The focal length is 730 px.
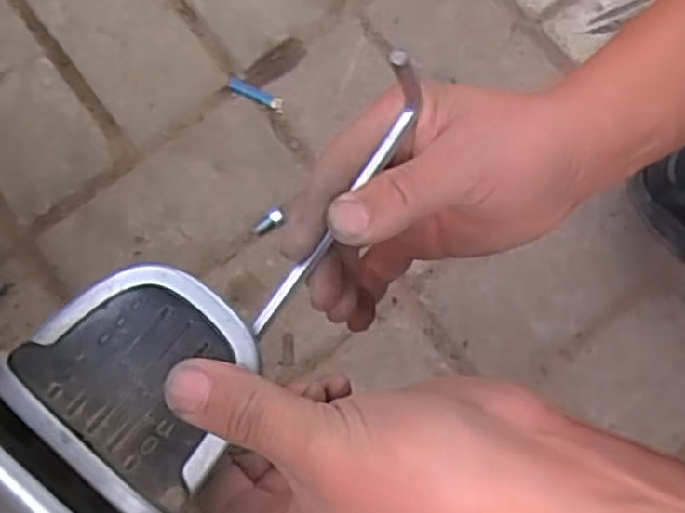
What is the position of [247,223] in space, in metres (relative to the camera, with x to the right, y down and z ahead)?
(-0.070, -0.024, 0.527)

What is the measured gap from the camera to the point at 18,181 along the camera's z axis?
0.525 m

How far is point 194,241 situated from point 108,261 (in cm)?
6.2

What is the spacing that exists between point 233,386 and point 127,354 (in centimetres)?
4.1

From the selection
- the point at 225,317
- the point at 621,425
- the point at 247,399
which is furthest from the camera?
the point at 621,425

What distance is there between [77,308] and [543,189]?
0.180 meters

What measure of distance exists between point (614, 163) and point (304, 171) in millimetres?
274

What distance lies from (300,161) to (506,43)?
0.594 feet

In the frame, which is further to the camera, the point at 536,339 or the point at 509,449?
the point at 536,339

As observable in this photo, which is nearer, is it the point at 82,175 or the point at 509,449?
the point at 509,449

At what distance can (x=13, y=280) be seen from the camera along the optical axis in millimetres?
514

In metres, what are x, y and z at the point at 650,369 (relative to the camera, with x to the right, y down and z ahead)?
(0.214, 0.079, 0.512)

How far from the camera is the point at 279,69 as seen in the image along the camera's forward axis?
0.547 meters

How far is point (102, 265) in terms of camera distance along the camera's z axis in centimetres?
51.1

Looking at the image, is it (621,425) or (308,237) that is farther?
(621,425)

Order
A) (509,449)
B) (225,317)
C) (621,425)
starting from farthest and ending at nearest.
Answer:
(621,425) > (225,317) > (509,449)

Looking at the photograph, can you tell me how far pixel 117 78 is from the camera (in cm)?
54.2

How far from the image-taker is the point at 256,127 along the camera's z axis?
536 millimetres

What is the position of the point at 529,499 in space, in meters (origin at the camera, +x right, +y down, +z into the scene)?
(0.051, 0.066, 0.199)

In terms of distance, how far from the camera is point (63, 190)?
0.525 metres

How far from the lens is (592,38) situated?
1.820 ft

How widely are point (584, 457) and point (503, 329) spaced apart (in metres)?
0.310

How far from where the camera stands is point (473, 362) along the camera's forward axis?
0.513 metres
